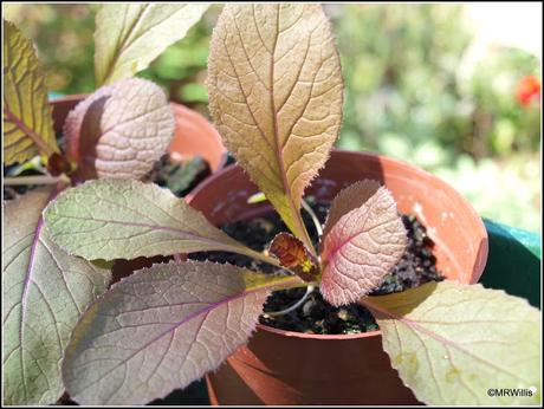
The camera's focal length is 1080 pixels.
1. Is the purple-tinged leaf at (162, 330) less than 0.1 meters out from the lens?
no
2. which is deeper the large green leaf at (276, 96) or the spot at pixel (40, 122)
the spot at pixel (40, 122)
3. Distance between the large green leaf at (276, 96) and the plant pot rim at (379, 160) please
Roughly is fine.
0.07 meters
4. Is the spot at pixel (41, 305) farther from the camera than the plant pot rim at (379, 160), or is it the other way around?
the plant pot rim at (379, 160)
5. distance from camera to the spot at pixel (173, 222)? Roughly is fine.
0.31 meters
